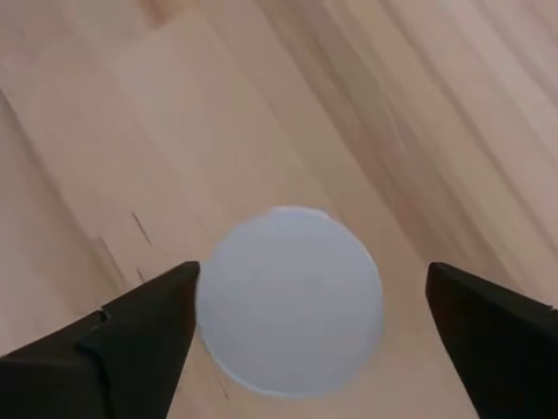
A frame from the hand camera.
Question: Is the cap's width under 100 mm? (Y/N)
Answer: Y

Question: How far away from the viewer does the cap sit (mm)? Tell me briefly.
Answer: Its depth is about 90 mm.

